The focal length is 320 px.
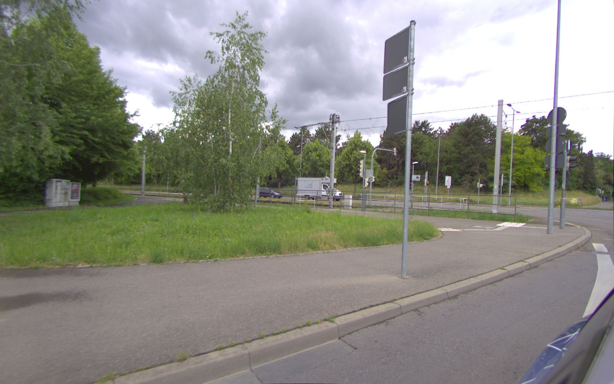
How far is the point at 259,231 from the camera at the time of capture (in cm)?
821

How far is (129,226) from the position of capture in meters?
8.17

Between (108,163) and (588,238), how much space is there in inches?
987

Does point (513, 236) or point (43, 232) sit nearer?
point (43, 232)

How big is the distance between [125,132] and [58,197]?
5.62 m

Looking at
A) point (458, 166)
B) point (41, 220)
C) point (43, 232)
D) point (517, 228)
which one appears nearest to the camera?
point (43, 232)

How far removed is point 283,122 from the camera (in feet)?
44.7

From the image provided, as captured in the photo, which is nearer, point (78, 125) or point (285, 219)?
point (285, 219)

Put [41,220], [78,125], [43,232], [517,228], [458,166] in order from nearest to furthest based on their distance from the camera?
[43,232] → [41,220] → [517,228] → [78,125] → [458,166]

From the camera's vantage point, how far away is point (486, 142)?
60.8 meters

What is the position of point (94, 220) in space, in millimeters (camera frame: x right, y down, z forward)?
(-5733, 866, 8745)

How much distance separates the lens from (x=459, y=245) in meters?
8.05

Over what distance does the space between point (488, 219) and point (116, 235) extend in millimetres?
16989

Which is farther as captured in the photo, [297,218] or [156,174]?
[156,174]

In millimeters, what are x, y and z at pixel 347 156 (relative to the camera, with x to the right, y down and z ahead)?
(7009, -4704, 49514)

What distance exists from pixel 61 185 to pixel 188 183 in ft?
36.3

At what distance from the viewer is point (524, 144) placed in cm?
6217

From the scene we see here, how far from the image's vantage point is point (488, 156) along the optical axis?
69069 mm

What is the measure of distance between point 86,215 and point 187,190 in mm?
3995

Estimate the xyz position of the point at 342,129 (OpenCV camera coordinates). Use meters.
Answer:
(3.67, -5.34, 29.81)

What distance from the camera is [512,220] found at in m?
15.8

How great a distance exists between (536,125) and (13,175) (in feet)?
276

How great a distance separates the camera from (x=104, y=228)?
784 centimetres
